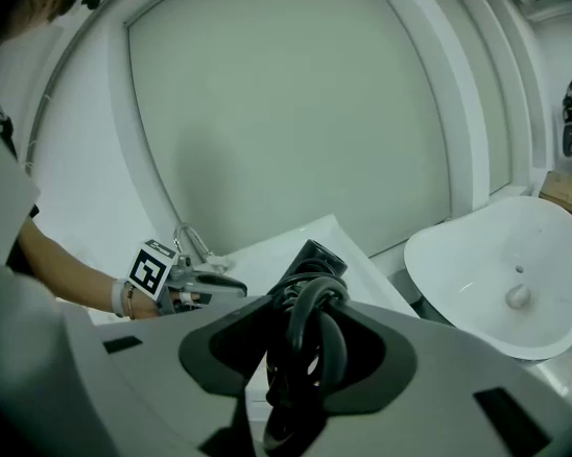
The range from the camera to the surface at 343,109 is 573 mm.
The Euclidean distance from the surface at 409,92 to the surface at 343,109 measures 412 mm.
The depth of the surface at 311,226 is 630 mm.
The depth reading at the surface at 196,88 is 543 mm.
